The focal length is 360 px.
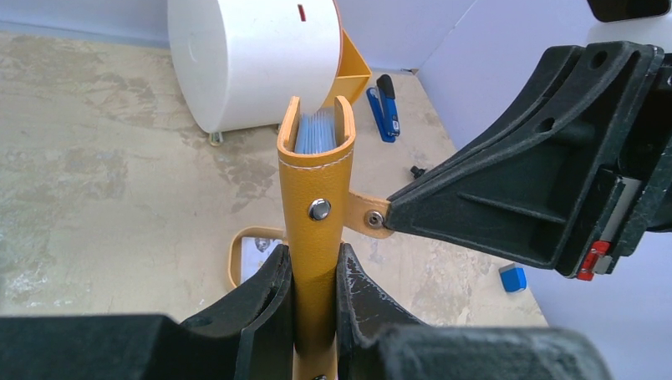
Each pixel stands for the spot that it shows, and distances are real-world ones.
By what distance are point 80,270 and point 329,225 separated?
0.452 metres

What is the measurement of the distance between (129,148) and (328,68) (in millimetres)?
314

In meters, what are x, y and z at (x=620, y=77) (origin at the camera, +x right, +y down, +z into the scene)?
(0.112, -0.044, 0.140)

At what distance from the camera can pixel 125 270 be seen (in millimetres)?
446

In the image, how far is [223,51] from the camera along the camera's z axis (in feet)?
1.386

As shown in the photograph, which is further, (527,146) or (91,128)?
(91,128)

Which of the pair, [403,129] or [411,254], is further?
[403,129]

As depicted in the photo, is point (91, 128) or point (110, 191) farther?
point (91, 128)

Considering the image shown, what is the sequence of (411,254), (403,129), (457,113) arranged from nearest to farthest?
(411,254) → (403,129) → (457,113)

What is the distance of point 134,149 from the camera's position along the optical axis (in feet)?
1.733

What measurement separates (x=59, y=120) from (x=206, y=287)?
0.316 metres

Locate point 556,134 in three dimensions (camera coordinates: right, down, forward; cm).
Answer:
(9.2, -2.3, 14.9)

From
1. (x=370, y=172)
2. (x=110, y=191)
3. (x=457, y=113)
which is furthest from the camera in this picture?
(x=457, y=113)

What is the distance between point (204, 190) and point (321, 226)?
0.486 meters

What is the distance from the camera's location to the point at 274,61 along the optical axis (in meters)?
0.452

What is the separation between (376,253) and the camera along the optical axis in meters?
0.628

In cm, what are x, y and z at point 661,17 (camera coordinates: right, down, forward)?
(14.2, -7.5, 15.5)

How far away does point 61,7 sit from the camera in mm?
558

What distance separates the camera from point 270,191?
1.949 feet

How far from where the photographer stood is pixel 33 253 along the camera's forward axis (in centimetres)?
41.4

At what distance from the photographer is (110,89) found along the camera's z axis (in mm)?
560

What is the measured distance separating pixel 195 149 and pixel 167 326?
58.3 cm

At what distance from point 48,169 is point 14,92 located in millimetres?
134
